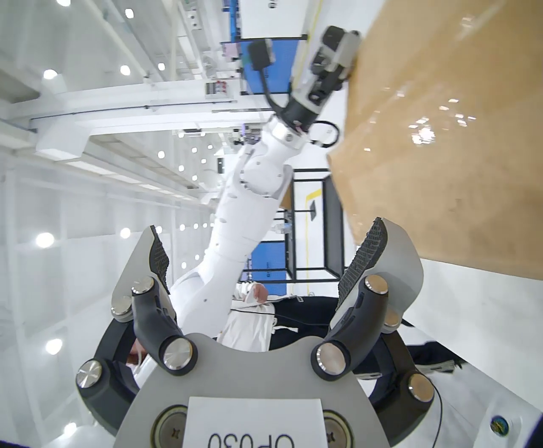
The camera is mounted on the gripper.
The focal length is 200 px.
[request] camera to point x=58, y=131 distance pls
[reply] 309.0 centimeters
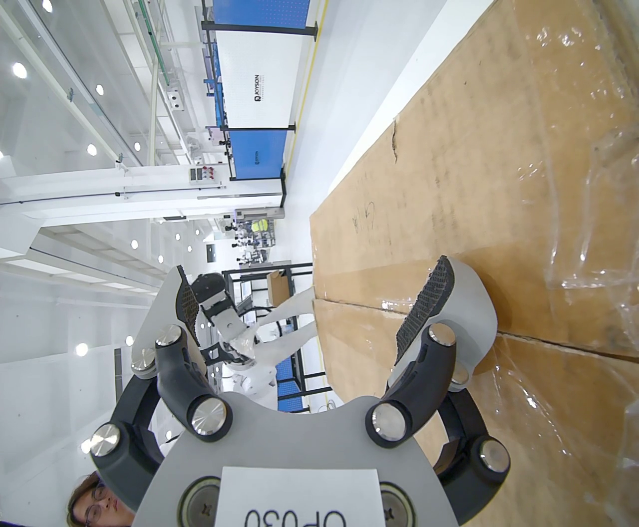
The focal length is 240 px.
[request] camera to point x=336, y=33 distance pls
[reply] 189.7 centimeters
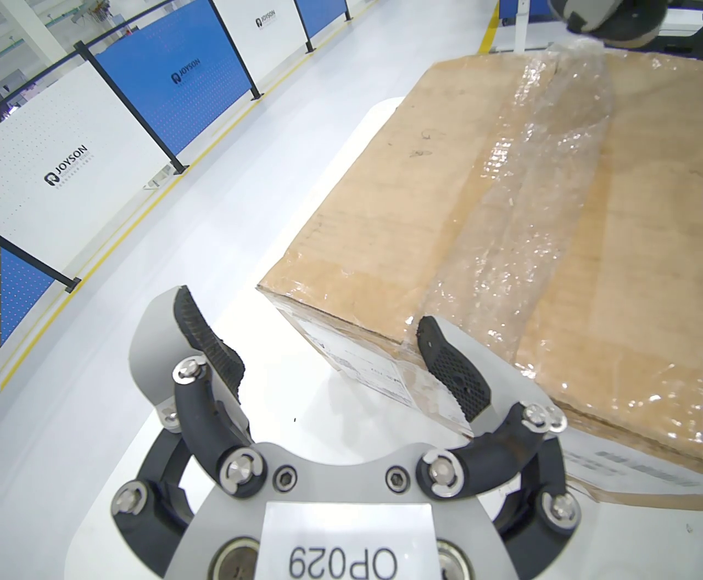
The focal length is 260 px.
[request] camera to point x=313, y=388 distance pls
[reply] 27.9 centimeters
